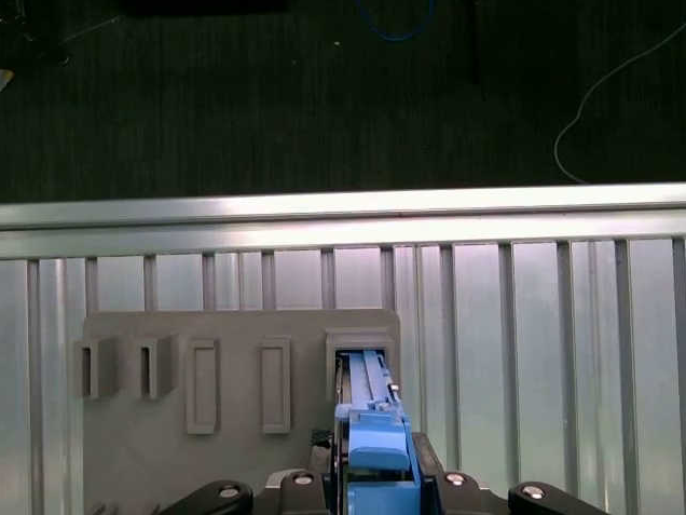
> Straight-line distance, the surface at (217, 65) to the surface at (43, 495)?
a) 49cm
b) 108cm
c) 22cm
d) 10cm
b
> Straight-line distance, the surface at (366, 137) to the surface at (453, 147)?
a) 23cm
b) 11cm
a
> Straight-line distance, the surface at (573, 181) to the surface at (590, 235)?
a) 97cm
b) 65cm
a
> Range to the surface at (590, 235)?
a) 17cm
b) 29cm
b
